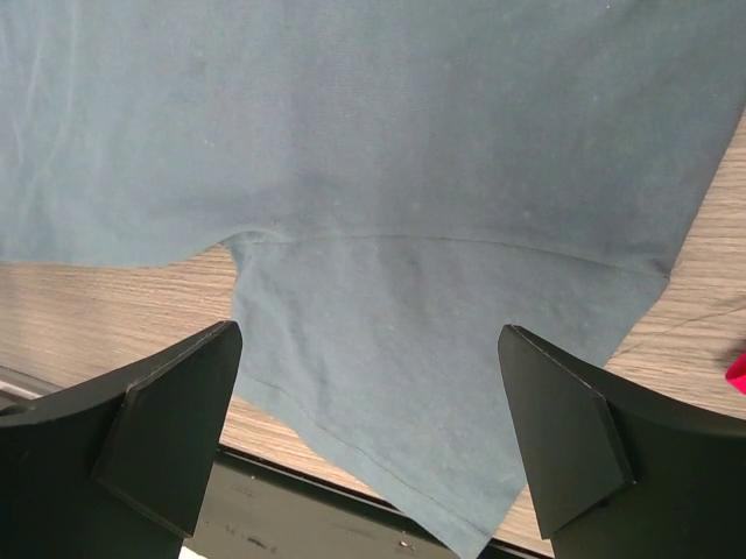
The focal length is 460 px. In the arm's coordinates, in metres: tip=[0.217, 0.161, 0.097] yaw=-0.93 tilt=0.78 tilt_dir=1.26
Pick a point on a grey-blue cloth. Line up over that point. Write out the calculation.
Grey-blue cloth: at (421, 175)
Spot straight below the gripper: (455, 277)
Error right in the picture ≈ -0.019 m
Error up in the picture ≈ 0.048 m
Picture right, in the arm's axes = (cos(yaw), sin(yaw)) = (cos(-0.93), sin(-0.93)) = (0.598, -0.802)
Picture up, in the arm's axes = (-sin(yaw), cos(yaw)) = (0.802, 0.598)
Move = error right × picture right + error up × picture up = -0.019 × (0.598, -0.802) + 0.048 × (0.802, 0.598) = (0.027, 0.044) m
Target = tip + move = (0.217, 0.161) + (0.027, 0.044) = (0.244, 0.205) m
Distance to move = √(0.027² + 0.044²) = 0.052 m
Lined up to begin with (within 0.02 m)? 0.052 ≥ 0.02, so no
